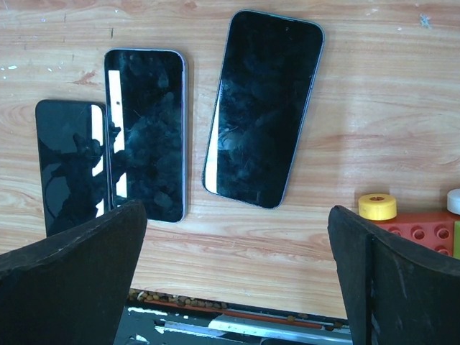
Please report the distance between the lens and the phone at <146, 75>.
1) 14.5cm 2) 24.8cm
2
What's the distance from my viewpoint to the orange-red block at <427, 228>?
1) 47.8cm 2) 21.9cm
2
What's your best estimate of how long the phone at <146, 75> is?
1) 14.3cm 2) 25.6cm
1
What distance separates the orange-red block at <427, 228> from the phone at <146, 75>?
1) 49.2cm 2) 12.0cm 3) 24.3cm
3
